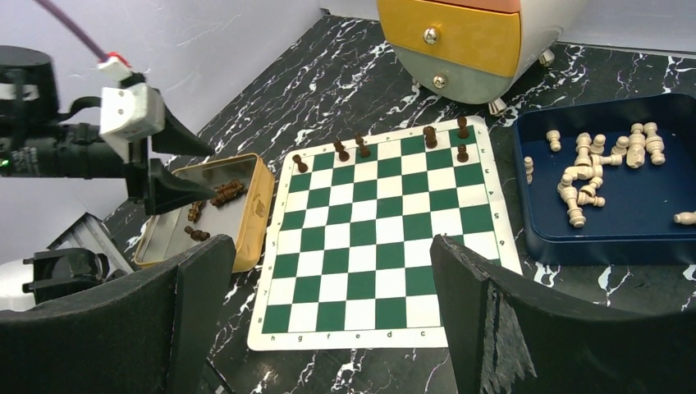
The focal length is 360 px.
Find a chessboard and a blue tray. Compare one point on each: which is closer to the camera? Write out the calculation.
Chessboard: pixel (366, 204), depth: about 51.2 cm
Blue tray: pixel (602, 241), depth: about 33.5 cm
Compare the depths: 33.5 < 51.2
Answer: blue tray
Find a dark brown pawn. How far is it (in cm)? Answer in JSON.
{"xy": [303, 167], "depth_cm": 58.9}
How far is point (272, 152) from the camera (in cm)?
65.0
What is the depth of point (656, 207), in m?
0.38
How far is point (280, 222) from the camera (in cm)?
54.5
